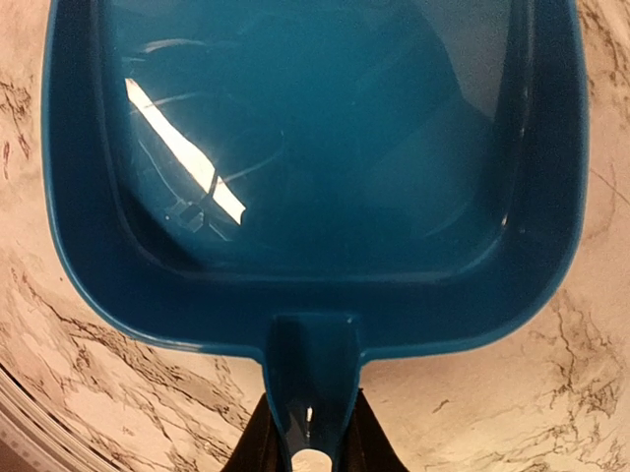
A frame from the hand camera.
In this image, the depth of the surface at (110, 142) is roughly 7.5 centimeters.
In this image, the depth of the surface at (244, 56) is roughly 6.9 centimeters.
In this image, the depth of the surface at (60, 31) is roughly 5.5 centimeters.
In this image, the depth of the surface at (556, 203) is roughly 6.0 centimeters.
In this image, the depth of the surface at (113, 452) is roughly 12.8 centimeters.
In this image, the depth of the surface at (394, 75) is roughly 6.9 centimeters.
